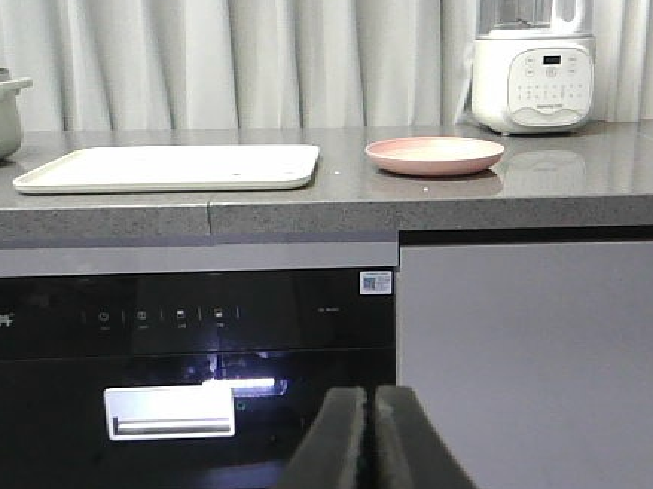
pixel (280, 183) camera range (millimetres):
940
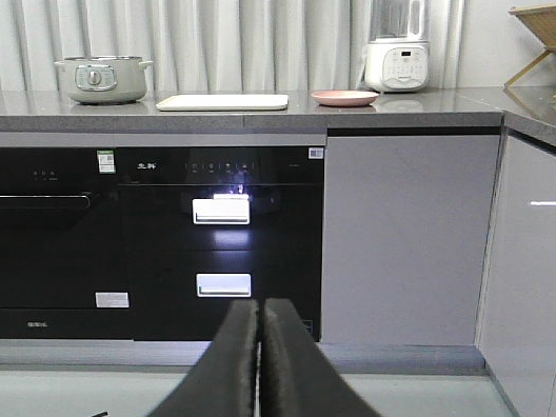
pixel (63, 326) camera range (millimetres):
1633
